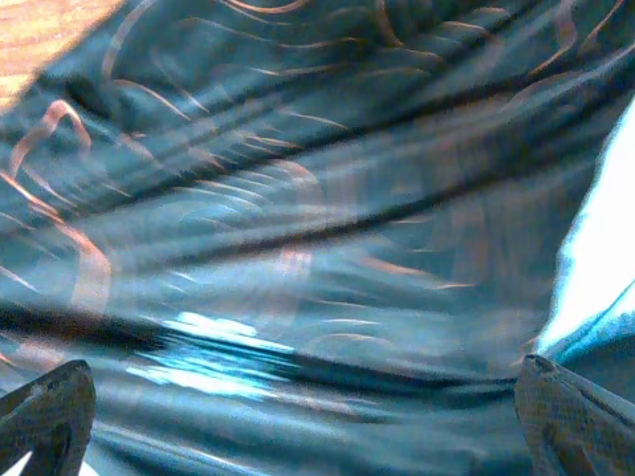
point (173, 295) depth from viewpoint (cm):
28.1
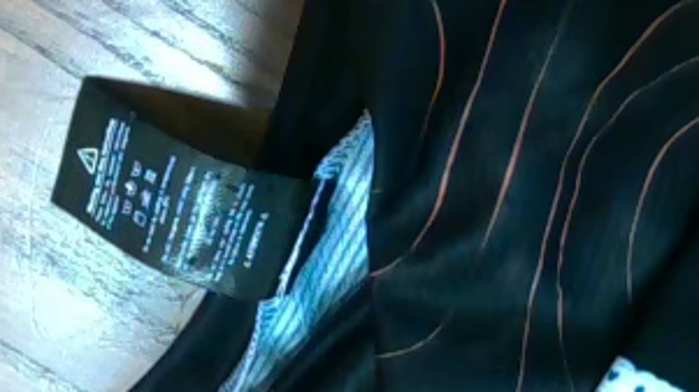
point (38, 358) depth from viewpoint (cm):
17.4
